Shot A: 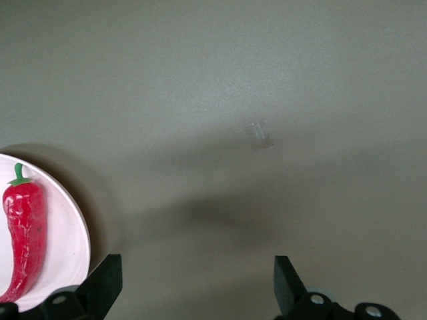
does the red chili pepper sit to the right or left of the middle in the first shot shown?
Left.
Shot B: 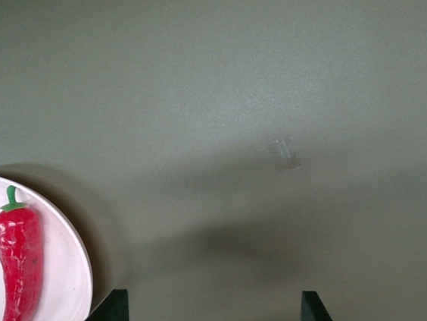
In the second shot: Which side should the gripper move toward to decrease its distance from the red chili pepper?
Left.
